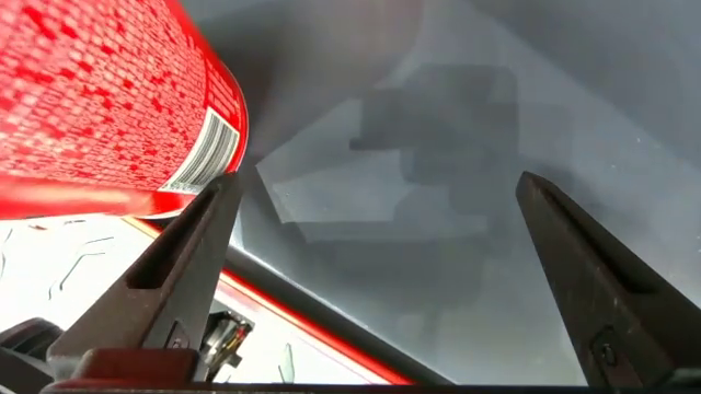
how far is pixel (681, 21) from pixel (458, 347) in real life 179 mm
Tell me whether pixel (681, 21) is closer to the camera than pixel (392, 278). No
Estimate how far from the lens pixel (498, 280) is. 149 mm
